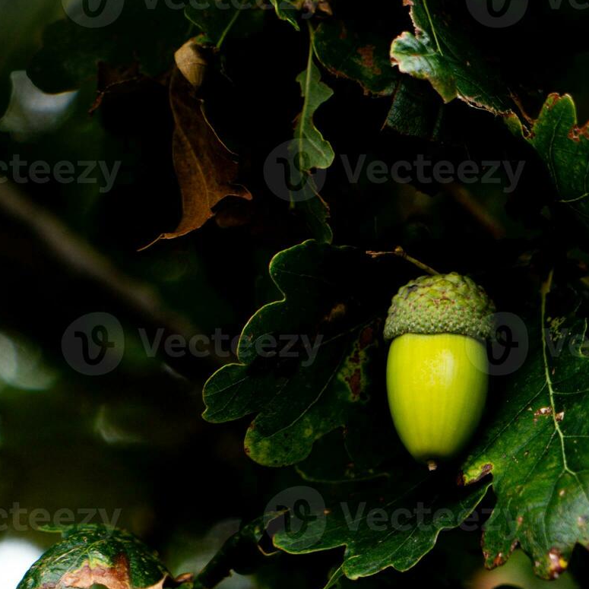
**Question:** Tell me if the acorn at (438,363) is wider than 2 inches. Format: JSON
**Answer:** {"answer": false}

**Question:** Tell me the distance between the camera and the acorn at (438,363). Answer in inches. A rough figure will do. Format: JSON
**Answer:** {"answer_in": 7}

